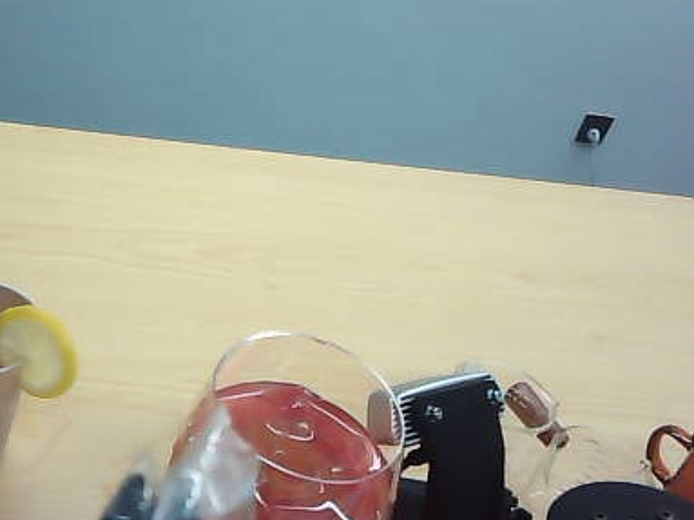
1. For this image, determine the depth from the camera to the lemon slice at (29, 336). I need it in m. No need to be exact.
Approximately 0.39 meters.
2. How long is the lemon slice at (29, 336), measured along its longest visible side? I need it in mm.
49 millimeters, roughly.
